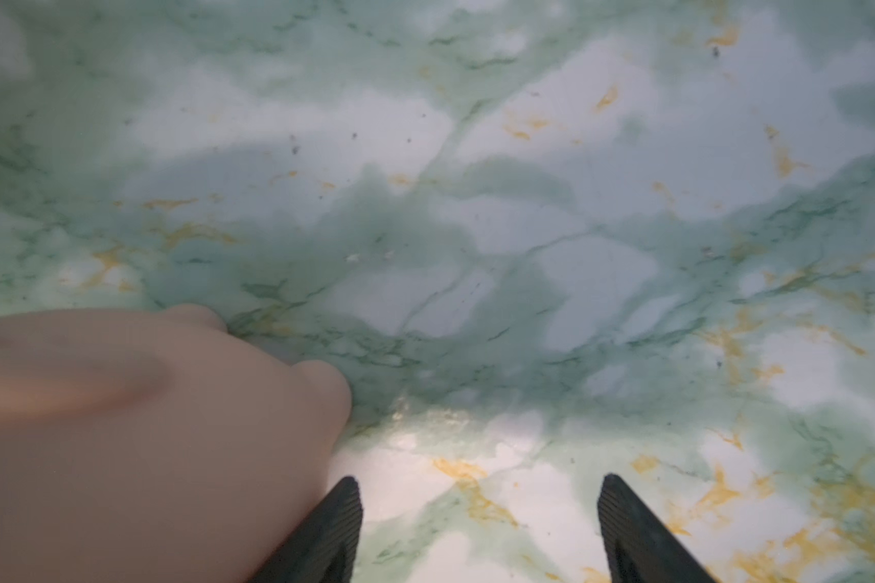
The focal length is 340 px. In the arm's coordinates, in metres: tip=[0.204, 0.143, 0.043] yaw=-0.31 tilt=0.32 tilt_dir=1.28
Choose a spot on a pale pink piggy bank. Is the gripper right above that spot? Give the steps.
Pale pink piggy bank: pixel (102, 428)
Spot straight below the gripper: (473, 428)
Error right in the picture ≈ -0.060 m
Error up in the picture ≈ 0.035 m
Picture right, in the arm's axes = (cos(yaw), sin(yaw)) = (cos(-0.31), sin(-0.31)) = (0.952, -0.305)
Picture up, in the arm's axes = (-sin(yaw), cos(yaw)) = (0.305, 0.952)
Move = error right × picture right + error up × picture up = -0.060 × (0.952, -0.305) + 0.035 × (0.305, 0.952) = (-0.046, 0.052) m
New position = tip + move = (0.204, 0.143) + (-0.046, 0.052) = (0.158, 0.195) m
Length of the move = √((-0.046)² + 0.052²) = 0.069 m
Lined up (within 0.02 m)? 0.069 ≥ 0.02, so no
